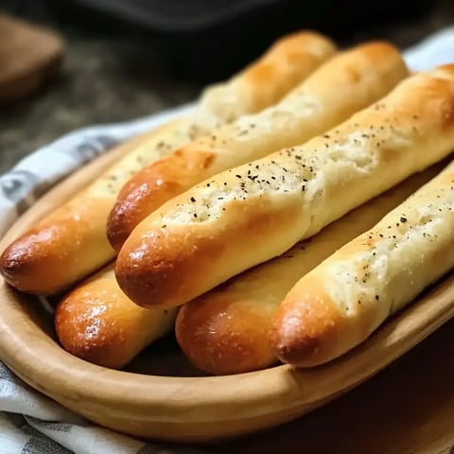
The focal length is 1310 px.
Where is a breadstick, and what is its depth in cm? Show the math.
Location: (263, 130)
Edge pixels: (110, 215), (399, 56)
Size in pixels = sqrt((399 - 110)**2 + (215 - 56)**2) = 330 px
Physical size ~ 14.0 cm
Distance from the camera = focal length * physical size / size in pixels = 1310 * 14.0 / 330 = 55.6 cm
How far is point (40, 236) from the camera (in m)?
0.51
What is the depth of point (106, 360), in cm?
48.0
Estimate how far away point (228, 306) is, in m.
0.47
